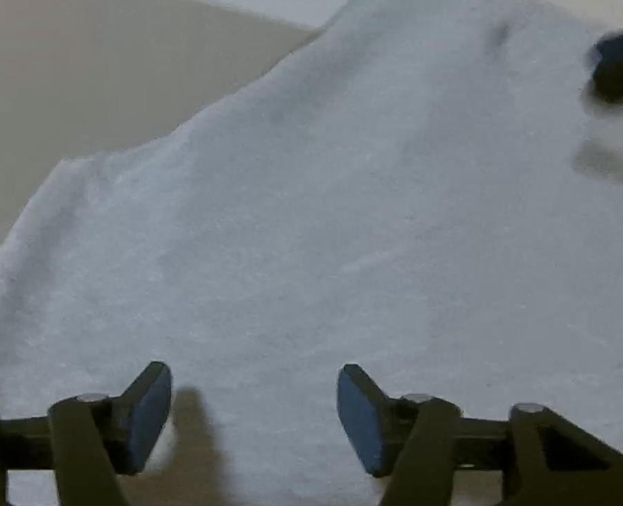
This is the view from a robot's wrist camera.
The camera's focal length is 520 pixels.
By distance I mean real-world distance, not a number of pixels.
Find the distance between the spot at pixel [274, 231] and the spot at pixel [225, 227].
Answer: 2.0 cm
What's the camera depth reading for the spot at pixel [603, 206]?
(A) 86.8 cm
(B) 23.6 cm
(C) 45.2 cm
(D) 12.3 cm
Answer: B
i need the depth for the spot at pixel [225, 227]
(A) 21.4 cm
(B) 44.0 cm
Answer: A
In terms of distance to the camera, which is greater: the spot at pixel [112, 118] or the spot at pixel [20, 261]?
(A) the spot at pixel [20, 261]
(B) the spot at pixel [112, 118]
Answer: B
distance from camera to the spot at pixel [274, 231]?
(A) 21.5 cm
(B) 31.4 cm
(C) 45.9 cm
(D) 67.2 cm
Answer: A
